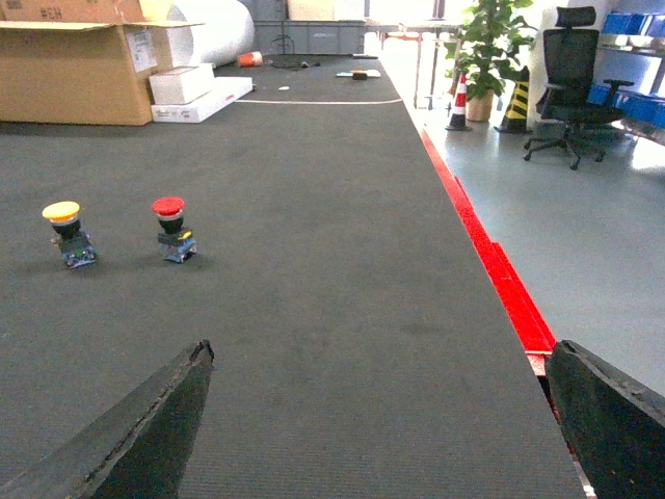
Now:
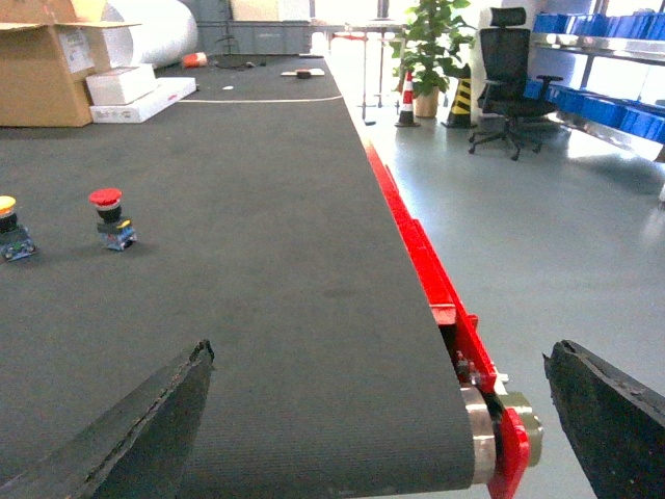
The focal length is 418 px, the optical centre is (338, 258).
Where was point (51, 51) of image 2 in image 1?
[118, 50]
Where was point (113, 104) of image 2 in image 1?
[173, 103]
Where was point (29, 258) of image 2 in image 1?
[89, 266]
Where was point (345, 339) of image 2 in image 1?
[430, 388]
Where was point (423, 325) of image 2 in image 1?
[520, 377]
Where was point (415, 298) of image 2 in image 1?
[506, 341]
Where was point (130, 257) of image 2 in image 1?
[190, 271]
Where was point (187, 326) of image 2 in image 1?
[252, 359]
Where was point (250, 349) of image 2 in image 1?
[323, 393]
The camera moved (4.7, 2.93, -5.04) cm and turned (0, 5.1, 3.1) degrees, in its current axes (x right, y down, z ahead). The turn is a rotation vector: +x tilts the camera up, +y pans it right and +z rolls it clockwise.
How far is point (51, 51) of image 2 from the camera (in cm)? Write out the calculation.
Same point in image 1: (118, 50)
Lens distortion: small
Corrected for the turn = (118, 50) rotated by (0, -5.1, -3.1) degrees = (56, 53)
Parallax in x = 56 − 51 = 5 px, too small to triangulate
Estimated depth ≈ 104.6 cm
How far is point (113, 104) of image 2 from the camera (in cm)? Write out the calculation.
Same point in image 1: (173, 103)
Lens distortion: small
Corrected for the turn = (173, 103) rotated by (0, -5.1, -3.1) degrees = (120, 107)
Parallax in x = 120 − 113 = 7 px, too small to triangulate
Estimated depth ≈ 117.8 cm
